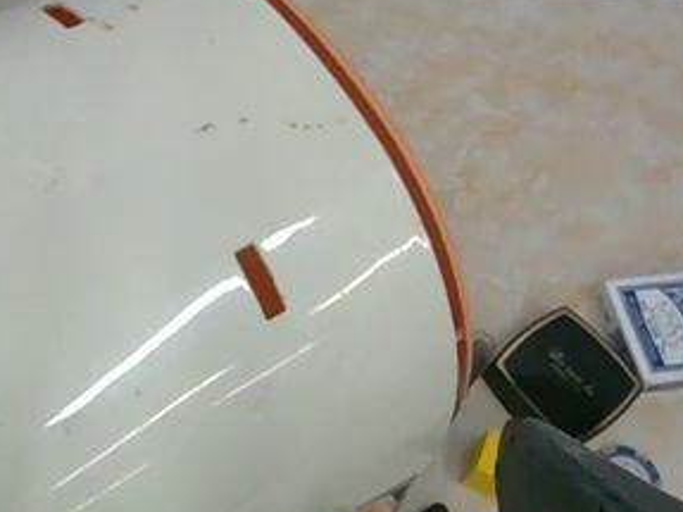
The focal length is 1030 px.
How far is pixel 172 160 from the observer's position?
29.9 cm

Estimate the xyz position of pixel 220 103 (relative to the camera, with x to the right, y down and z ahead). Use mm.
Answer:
(-38, -46, 312)

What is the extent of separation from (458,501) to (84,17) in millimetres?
326

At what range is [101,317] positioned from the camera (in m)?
0.28

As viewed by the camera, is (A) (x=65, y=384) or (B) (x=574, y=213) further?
(B) (x=574, y=213)

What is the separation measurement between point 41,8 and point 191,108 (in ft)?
0.24

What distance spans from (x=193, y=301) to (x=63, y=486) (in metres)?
0.06

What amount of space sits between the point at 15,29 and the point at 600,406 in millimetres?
374

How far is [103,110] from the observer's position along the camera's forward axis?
0.30m

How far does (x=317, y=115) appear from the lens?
0.32 metres

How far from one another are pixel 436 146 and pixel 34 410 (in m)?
0.43

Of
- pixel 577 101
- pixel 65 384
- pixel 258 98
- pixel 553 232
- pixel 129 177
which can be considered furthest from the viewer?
pixel 577 101

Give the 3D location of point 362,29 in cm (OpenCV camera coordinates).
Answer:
(1.1, -14.8, 69.5)

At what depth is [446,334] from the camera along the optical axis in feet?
1.10

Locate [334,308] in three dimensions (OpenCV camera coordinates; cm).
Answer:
(-0.3, 1.6, 30.9)

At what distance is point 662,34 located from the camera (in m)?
0.76

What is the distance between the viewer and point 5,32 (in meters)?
0.33

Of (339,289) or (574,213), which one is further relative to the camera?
(574,213)

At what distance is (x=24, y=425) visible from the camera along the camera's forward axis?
10.38 inches

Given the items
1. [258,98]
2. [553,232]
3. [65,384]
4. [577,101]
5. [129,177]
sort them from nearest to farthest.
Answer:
[65,384], [129,177], [258,98], [553,232], [577,101]

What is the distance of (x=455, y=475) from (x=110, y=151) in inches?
12.43

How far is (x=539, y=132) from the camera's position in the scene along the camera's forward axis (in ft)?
2.24

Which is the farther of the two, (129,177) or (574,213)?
(574,213)
